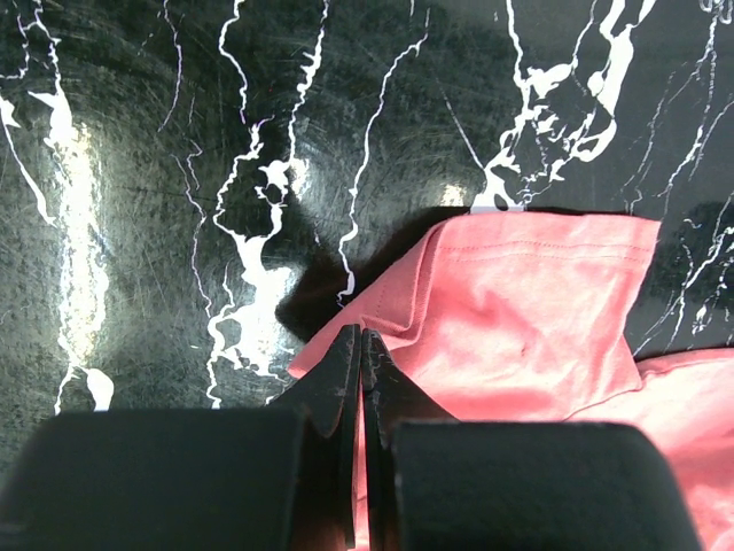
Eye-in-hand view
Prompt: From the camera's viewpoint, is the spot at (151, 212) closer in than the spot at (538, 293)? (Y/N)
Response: Y

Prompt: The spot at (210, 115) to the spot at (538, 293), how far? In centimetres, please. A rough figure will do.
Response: 16 centimetres

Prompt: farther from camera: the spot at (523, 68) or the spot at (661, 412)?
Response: the spot at (661, 412)

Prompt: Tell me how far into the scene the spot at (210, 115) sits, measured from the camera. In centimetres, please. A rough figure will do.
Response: 14 centimetres

